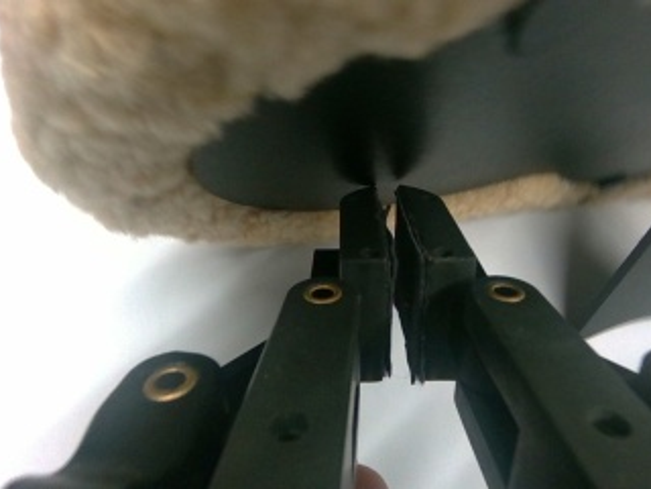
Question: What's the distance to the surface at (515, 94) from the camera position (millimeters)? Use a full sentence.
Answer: Looking through the camera, the surface at (515, 94) is about 78 millimeters away.

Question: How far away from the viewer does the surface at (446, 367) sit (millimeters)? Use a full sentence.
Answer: Measured from the camera, the surface at (446, 367) is 86 millimeters away.

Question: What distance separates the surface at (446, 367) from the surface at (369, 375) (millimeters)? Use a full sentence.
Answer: As the crow flies, the surface at (446, 367) to the surface at (369, 375) is 16 millimeters.

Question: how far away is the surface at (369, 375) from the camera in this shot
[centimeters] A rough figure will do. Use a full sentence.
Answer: The distance between the lens and the surface at (369, 375) is 9 centimeters.

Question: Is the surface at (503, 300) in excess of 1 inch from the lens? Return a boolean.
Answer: True

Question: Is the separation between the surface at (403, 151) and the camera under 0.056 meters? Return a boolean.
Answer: False

